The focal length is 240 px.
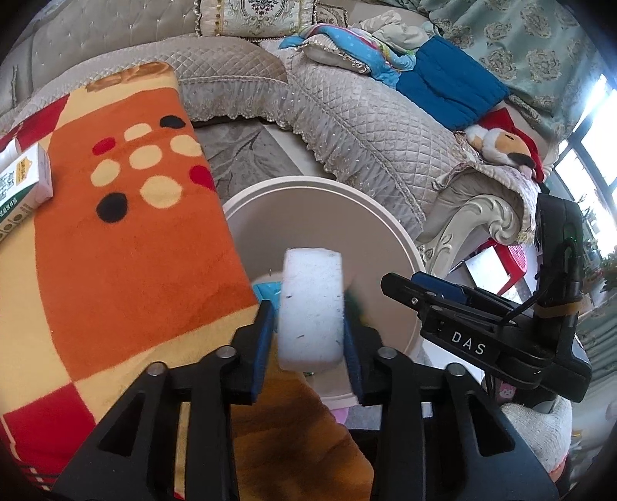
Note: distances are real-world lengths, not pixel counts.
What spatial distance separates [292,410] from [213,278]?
100 mm

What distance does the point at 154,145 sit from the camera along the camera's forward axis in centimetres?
19.2

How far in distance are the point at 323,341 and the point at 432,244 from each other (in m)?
0.674

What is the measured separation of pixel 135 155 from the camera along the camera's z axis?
0.593 ft

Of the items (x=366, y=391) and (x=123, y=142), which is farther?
(x=123, y=142)

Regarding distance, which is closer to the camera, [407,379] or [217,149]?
[407,379]

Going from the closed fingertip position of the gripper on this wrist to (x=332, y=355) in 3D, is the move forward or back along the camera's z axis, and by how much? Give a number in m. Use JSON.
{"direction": "back", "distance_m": 0.026}

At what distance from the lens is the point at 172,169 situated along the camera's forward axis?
0.184 m

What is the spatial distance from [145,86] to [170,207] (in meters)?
0.300

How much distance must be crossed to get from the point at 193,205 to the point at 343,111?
0.807 m

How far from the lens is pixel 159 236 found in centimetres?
15.2

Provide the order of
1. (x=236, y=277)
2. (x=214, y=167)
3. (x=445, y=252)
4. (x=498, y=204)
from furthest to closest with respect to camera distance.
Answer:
(x=214, y=167), (x=445, y=252), (x=498, y=204), (x=236, y=277)

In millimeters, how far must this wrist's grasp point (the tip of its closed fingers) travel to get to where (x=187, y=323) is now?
74

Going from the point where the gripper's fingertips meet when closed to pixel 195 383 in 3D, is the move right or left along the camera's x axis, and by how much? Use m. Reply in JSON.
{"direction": "left", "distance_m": 0.034}

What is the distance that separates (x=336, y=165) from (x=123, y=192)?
0.830 metres

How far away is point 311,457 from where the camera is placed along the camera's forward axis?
106mm

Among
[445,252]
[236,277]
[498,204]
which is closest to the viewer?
[236,277]

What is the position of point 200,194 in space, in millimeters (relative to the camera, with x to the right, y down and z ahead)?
(-87, -49, 180)

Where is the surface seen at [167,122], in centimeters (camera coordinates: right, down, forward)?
(-16.2, -15.3, 21.4)

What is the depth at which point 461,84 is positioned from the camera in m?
0.690

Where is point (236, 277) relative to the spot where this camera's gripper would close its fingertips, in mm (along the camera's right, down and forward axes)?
(-47, -18, 28)

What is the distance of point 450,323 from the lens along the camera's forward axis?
0.447 feet

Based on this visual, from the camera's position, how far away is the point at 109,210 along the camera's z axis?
0.147 metres

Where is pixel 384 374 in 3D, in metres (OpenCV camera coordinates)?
(0.027, 0.041, 0.070)

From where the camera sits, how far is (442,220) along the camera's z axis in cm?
62.2

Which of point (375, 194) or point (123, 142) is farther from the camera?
point (375, 194)

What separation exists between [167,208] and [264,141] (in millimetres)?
1119
